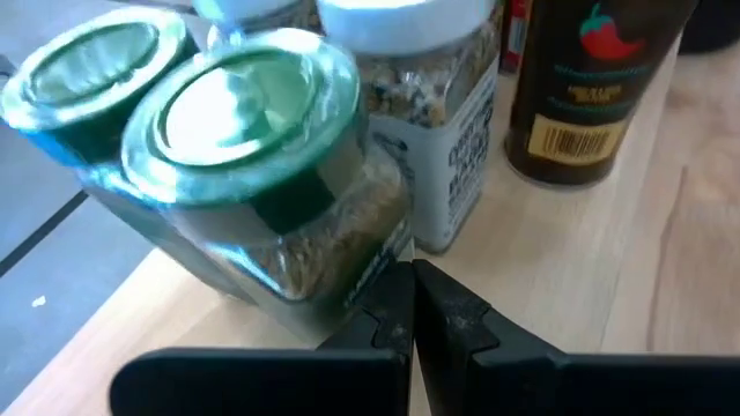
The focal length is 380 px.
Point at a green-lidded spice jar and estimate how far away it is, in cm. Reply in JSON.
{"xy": [83, 80], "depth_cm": 8.0}
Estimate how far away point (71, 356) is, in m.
0.164
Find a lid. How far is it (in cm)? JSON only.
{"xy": [391, 28], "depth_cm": 8.2}
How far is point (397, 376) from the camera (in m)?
0.034
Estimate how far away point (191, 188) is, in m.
0.060
